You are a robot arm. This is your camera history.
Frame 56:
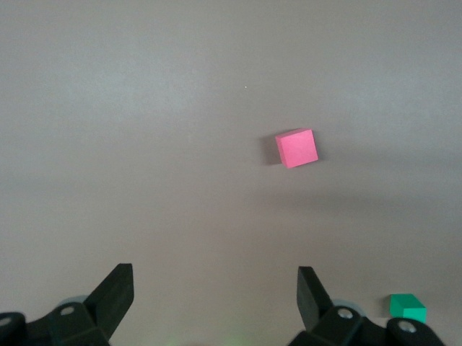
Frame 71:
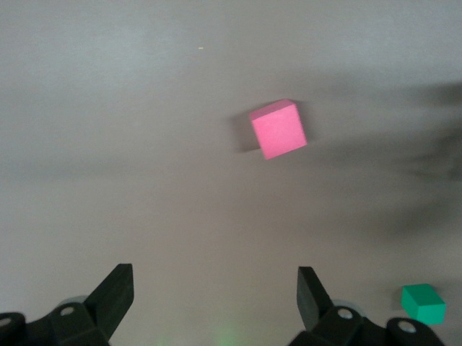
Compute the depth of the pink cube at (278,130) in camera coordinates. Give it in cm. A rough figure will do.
I'd estimate 37 cm.
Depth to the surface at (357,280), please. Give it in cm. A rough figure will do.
Roughly 54 cm from the viewpoint.
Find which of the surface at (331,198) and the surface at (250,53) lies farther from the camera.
That would be the surface at (331,198).
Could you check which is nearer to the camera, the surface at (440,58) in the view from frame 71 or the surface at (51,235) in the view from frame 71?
The surface at (440,58) in the view from frame 71 is in front.
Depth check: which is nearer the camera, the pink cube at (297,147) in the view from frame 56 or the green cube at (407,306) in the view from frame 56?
I'd say the pink cube.
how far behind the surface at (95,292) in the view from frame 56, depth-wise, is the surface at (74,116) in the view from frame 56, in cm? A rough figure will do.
Approximately 44 cm.
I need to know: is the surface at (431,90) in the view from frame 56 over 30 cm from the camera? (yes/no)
Yes
